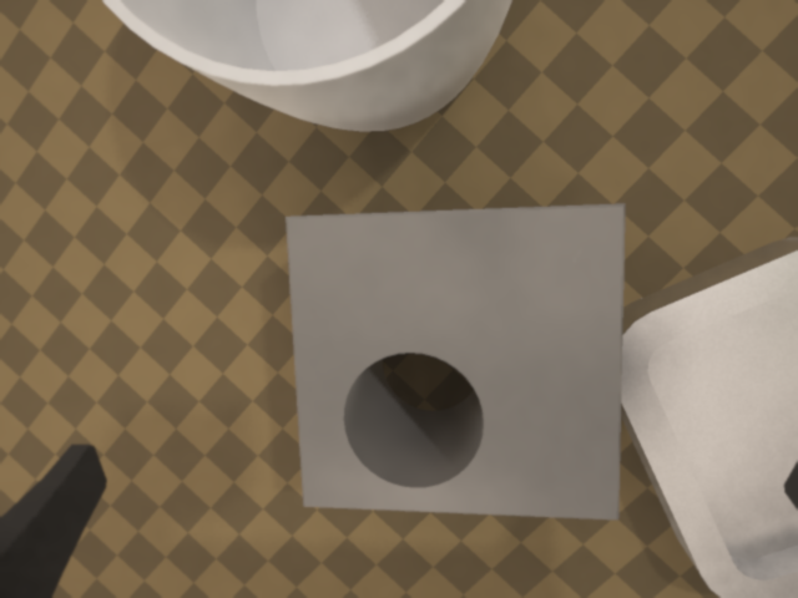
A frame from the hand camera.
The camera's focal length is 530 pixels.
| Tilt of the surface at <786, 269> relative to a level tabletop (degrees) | 0° |
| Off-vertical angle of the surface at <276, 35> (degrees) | 90° |
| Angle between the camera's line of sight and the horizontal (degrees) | 79° |
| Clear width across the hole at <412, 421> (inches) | 1.1 in |
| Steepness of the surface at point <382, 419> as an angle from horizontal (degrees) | 90° |
